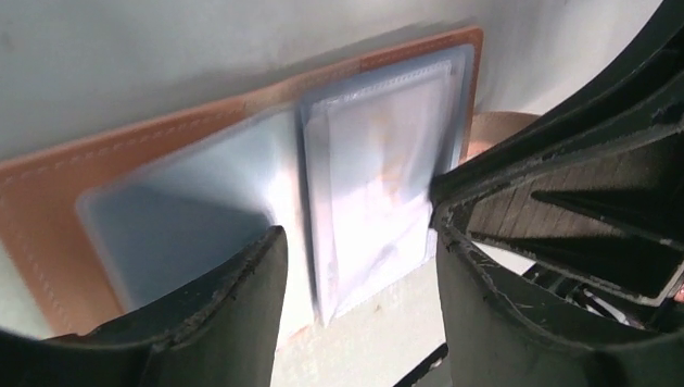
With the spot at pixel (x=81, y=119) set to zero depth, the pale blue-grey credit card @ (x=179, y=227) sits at 0.030 m.
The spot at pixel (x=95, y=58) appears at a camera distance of 0.100 m.
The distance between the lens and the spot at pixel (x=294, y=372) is 0.210 m.
